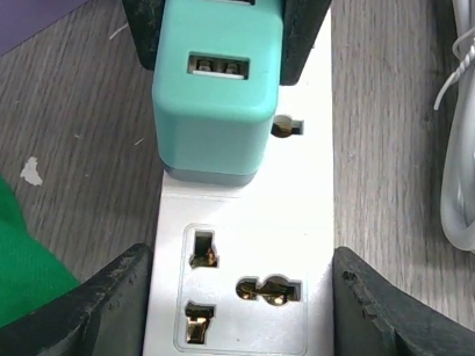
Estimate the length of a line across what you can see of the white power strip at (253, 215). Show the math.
Physical span ≈ 4.6 cm
Opposite edges: (159, 215), (332, 216)
Apparent span = sqrt((332 - 159)^2 + (216 - 215)^2) = 173 px
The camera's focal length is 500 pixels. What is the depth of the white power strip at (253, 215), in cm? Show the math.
Depth = focal length * physical span / apparent span = 500 * 4.6 / 173 = 13.3 cm
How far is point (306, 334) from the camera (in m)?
0.13
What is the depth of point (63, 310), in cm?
9.4
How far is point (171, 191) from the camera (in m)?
0.14
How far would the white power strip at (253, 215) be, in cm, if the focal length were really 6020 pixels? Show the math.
Depth = focal length * physical span / apparent span = 6020 * 4.6 / 173 = 160.1 cm
